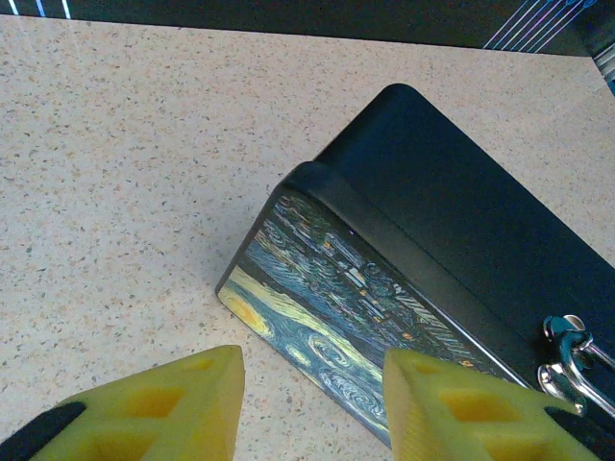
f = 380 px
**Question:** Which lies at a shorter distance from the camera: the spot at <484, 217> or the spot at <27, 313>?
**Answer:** the spot at <484, 217>

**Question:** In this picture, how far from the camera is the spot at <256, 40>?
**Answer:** 0.381 m

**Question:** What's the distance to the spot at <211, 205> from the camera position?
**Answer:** 0.302 m

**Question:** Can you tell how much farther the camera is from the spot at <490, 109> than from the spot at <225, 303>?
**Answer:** 0.205 m

